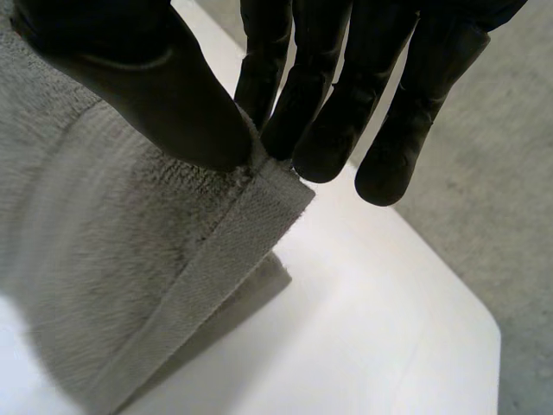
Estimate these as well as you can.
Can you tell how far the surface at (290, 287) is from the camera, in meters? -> 0.389 m
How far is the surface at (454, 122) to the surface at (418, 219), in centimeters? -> 18.4 cm
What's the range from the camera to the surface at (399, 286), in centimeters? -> 49.7 cm
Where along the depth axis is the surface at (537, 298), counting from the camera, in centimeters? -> 56.4 cm
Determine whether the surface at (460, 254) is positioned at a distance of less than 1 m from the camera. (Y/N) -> Y
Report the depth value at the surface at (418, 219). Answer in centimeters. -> 64.3 cm
